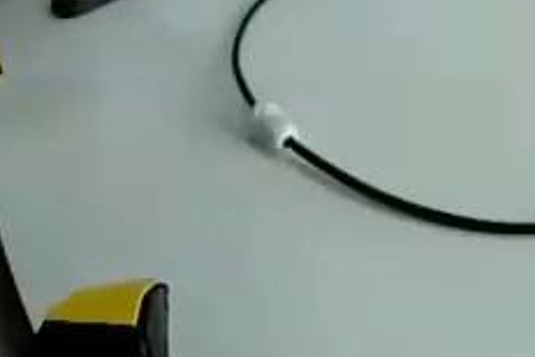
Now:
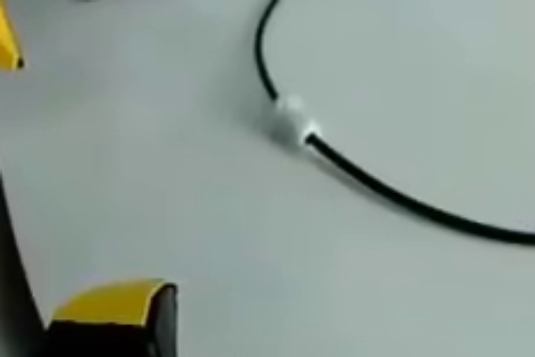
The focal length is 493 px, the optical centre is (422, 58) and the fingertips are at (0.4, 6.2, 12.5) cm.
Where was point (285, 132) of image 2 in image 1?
[263, 136]
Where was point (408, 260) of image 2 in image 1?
[389, 255]
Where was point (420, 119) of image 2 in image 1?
[395, 120]
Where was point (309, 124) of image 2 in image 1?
[286, 127]
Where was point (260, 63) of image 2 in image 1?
[238, 73]
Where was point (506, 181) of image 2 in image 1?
[481, 176]
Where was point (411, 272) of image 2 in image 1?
[392, 265]
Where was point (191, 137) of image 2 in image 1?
[172, 145]
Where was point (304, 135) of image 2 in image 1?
[282, 139]
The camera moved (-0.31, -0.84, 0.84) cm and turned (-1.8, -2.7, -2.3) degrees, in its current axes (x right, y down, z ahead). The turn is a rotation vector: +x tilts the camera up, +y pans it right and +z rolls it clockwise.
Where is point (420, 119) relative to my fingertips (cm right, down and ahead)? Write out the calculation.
Same point in image 1: (395, 120)
Lens distortion: small
Corrected for the turn = (395, 120) rotated by (1.8, 2.7, 2.3) degrees = (416, 104)
Disparity in y = 104 − 119 = -15 px
Pixels from centre = 104 − 58 = 46 px
Depth = (focal length × move down − pixels from centre × move ahead) / disparity = (493 × (-0.84) − 46 × 0.84) / (-15) = (-414.12 − 38.64) / (-15) = -452.76 / (-15) = 30.2 cm
Right of the camera = (x − centre x) × depth / focal length = (420 − 422) × 30.2 / 493 = -0.1 cm
Down from the camera = (y − centre y) × depth / focal length = (119 − 58) × 30.2 / 493 = 3.7 cm
Offset = (right, down, depth) − fingertips = (-0.1, 3.7, 30.2) − (0.4, 6.2, 12.5) = (-0.5, -2.5, 17.7) cm
Would closing now pinch that exact spot? no
